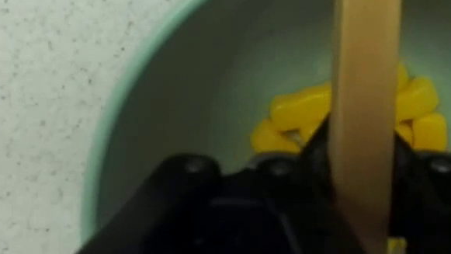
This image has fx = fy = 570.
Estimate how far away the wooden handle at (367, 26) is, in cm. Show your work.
Actual span ~ 1.5 cm
Edges: (335, 24), (399, 28)
Apparent span = sqrt((399 - 335)**2 + (28 - 24)**2) = 64 px
Distance = focal length * actual span / apparent span = 570 * 1.5 / 64 = 13.4 cm
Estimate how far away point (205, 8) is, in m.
0.146
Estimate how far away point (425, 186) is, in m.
0.121
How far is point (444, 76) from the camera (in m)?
0.210
